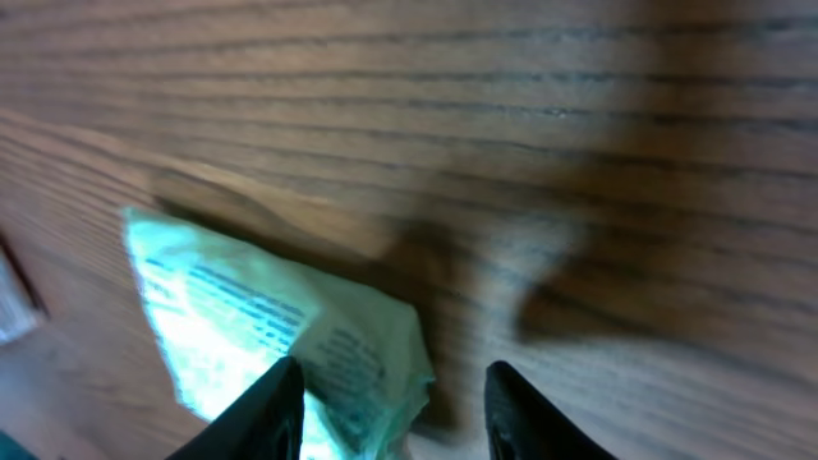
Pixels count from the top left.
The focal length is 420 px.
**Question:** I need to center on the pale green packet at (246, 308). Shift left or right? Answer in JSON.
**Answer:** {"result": "left"}

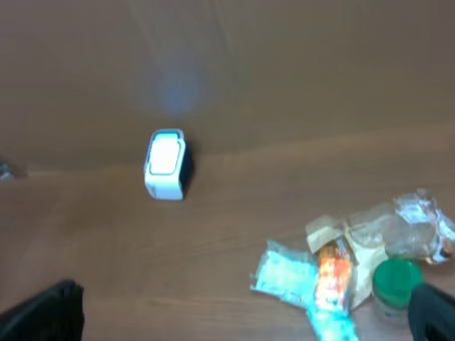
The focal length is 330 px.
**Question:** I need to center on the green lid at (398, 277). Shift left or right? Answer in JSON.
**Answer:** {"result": "right"}

